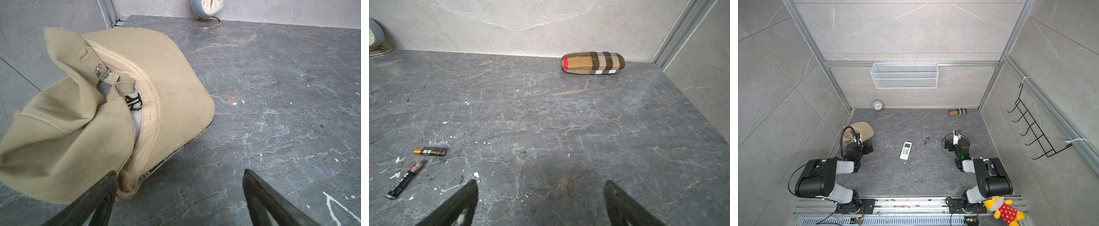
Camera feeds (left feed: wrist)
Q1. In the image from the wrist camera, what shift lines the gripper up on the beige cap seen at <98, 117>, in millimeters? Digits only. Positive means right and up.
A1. (-89, 16)

